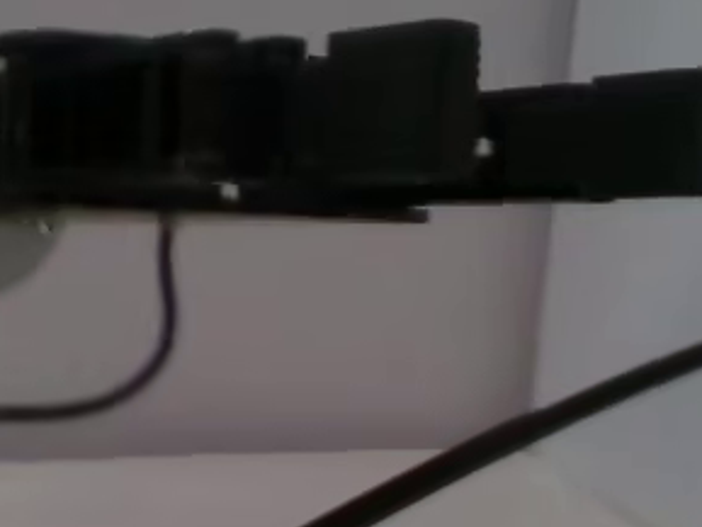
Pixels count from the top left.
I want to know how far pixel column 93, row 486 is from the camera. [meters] Somewhere near 0.691 meters.
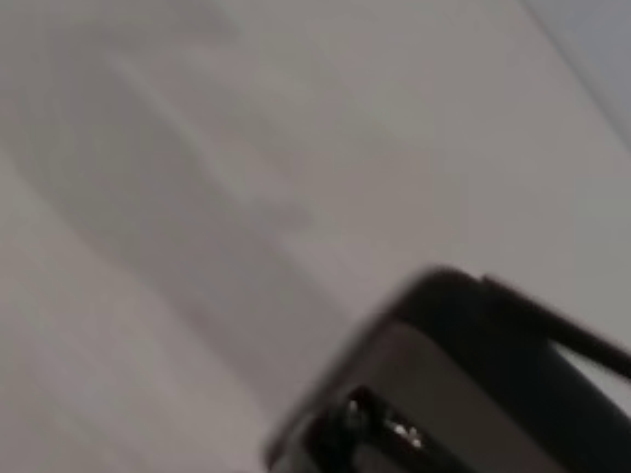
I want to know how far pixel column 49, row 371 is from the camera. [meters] Somewhere near 0.246 meters.
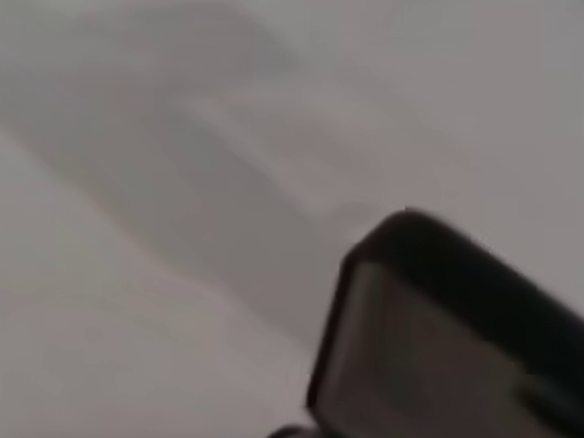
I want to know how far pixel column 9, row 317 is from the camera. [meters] Somewhere near 0.259 meters.
